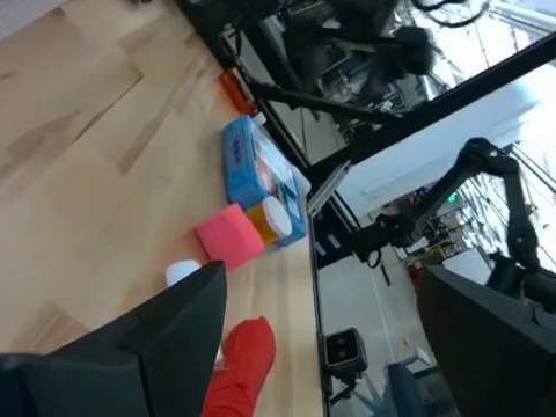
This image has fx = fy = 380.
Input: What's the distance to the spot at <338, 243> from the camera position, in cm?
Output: 98.7 cm
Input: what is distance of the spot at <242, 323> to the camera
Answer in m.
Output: 0.338 m
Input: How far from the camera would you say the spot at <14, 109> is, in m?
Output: 0.254 m
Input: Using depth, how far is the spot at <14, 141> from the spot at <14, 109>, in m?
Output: 0.027 m
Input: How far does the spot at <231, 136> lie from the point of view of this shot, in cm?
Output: 53.7 cm
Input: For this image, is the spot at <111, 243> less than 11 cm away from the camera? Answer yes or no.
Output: No
